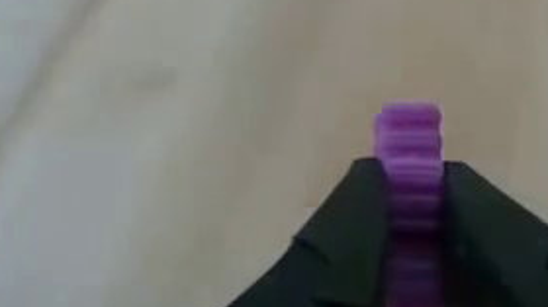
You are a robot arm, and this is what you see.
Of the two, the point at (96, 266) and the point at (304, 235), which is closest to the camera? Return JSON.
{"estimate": "point at (304, 235)"}

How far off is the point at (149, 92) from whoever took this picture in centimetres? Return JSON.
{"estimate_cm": 18.4}

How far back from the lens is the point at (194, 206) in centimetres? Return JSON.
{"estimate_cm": 16.3}

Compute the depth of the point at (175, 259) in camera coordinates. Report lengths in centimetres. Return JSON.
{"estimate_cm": 15.7}

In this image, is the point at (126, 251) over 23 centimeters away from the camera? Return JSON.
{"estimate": false}

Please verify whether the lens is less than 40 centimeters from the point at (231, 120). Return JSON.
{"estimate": true}

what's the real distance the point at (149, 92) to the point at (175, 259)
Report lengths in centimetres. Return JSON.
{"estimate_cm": 5.1}

